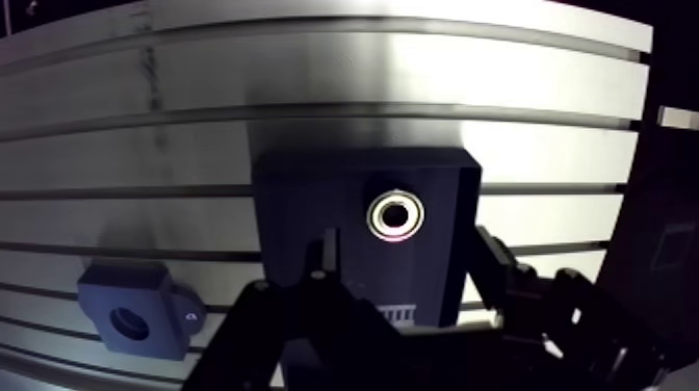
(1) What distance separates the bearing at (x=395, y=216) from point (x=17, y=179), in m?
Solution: Approximately 0.29 metres
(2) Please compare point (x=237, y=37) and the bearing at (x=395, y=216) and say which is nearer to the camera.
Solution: Point (x=237, y=37)
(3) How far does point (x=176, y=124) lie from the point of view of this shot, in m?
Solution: Approximately 0.23 metres
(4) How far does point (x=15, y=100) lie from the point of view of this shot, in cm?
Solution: Approximately 21 centimetres
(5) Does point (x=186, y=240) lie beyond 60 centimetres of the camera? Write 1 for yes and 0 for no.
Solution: 0
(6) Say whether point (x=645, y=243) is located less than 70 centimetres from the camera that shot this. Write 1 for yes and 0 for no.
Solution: 0
